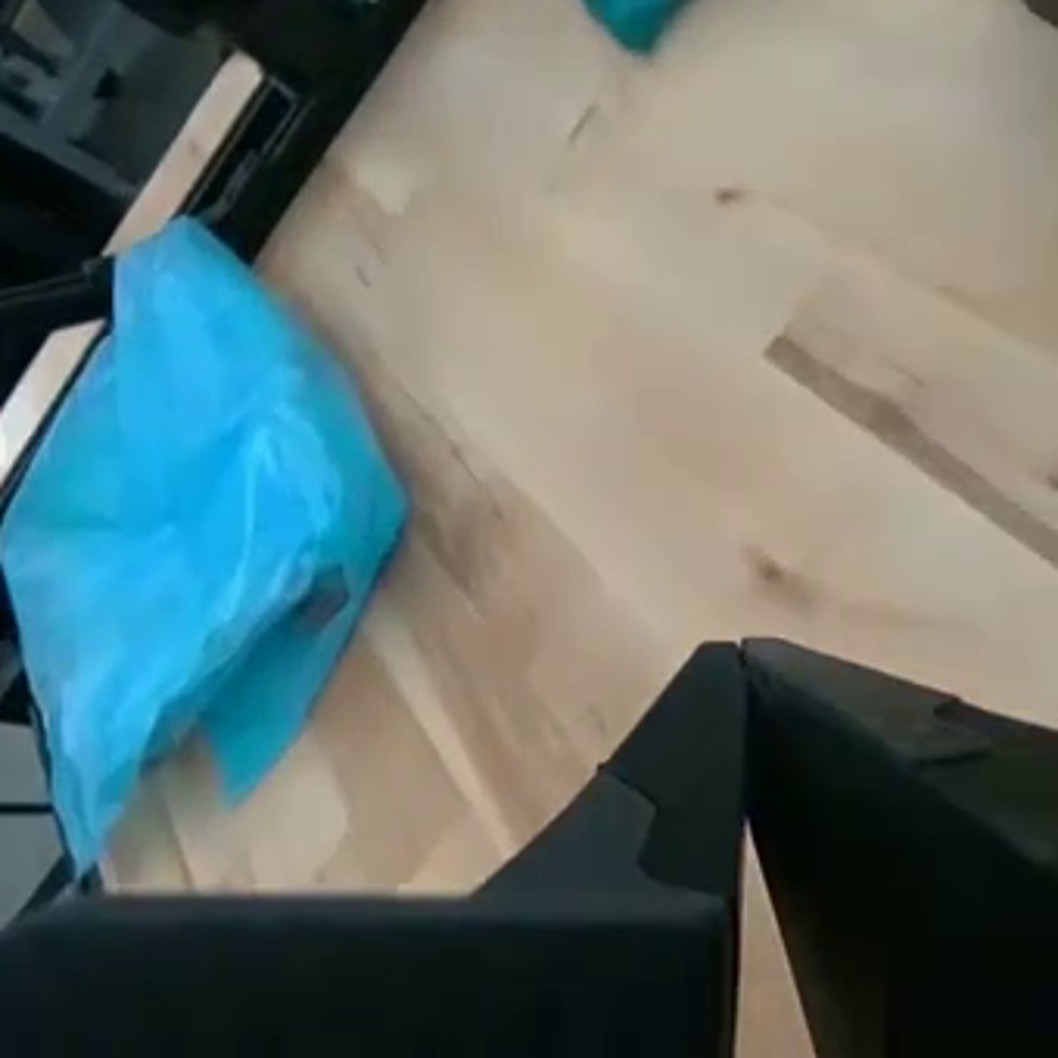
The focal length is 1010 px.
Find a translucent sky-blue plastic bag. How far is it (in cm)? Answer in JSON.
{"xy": [210, 508], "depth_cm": 42.6}
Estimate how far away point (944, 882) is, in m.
0.061
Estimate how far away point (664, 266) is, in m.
0.366
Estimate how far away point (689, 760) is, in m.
0.076
